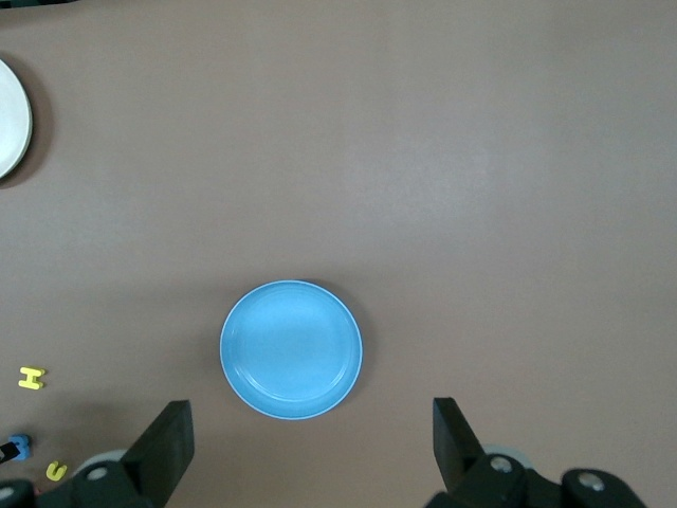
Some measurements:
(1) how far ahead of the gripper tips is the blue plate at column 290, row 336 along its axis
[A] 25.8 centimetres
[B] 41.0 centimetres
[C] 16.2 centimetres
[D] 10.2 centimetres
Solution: B
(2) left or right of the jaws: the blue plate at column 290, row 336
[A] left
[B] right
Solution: A
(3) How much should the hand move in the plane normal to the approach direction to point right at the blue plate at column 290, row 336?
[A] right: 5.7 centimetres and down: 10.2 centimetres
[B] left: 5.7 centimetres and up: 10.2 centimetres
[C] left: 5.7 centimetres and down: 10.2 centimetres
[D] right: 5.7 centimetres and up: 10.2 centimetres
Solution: C
